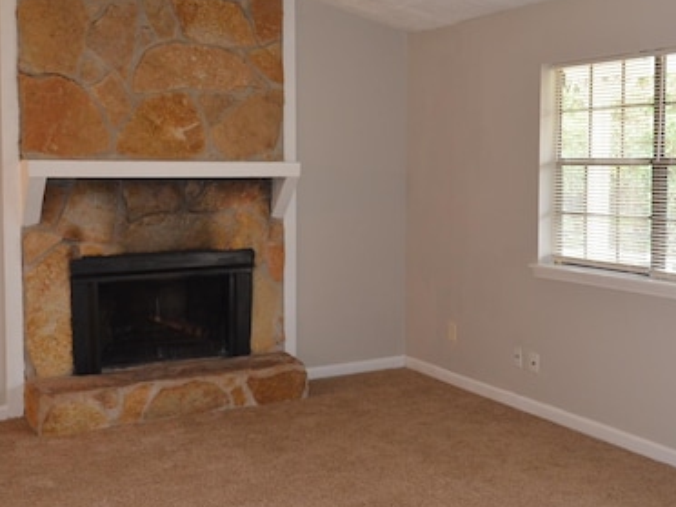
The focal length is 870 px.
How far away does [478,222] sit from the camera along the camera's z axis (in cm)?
502

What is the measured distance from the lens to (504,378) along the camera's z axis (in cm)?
490

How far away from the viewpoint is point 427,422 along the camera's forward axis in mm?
4540

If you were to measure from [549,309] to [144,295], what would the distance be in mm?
2308

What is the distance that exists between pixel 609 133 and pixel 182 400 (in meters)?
2.60

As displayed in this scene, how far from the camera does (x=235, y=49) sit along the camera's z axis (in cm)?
509

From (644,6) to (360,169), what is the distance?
7.29ft

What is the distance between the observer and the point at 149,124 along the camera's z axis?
4.91 m

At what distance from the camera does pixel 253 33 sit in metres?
5.13

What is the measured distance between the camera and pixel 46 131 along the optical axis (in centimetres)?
468

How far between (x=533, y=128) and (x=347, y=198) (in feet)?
4.70

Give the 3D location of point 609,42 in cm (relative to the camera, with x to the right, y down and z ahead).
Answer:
(130, -101, 403)

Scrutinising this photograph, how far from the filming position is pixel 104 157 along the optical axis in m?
4.79

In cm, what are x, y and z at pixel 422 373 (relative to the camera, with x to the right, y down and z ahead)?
(55, 77, 560)

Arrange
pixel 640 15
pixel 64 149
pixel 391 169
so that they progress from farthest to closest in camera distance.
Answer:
1. pixel 391 169
2. pixel 64 149
3. pixel 640 15

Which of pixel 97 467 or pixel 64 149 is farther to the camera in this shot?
pixel 64 149

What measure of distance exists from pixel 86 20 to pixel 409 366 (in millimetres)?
2873

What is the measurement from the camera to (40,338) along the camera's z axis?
4772 millimetres

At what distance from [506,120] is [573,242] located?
0.79m

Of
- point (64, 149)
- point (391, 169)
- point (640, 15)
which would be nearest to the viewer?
point (640, 15)

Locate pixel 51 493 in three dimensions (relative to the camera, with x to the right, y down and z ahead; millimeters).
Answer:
(-1145, 962, 3703)

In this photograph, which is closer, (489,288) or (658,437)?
(658,437)
